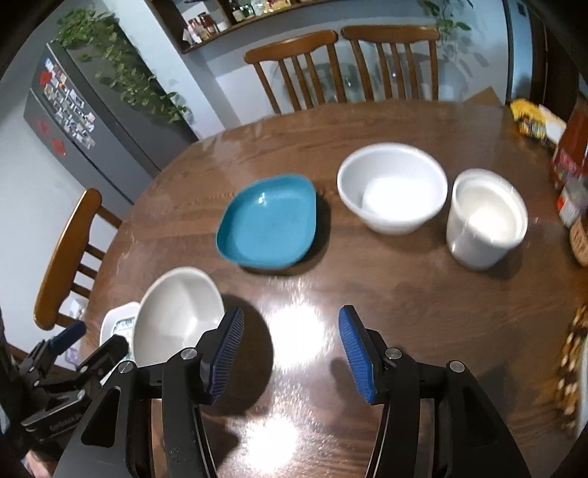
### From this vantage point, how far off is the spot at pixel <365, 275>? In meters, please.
0.216 m

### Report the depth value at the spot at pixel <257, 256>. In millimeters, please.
265 mm

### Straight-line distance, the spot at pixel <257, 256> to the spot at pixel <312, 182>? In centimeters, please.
12.9 cm

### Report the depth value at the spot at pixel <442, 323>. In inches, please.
6.5 in

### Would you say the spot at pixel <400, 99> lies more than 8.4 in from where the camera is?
yes

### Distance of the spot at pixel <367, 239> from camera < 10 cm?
no

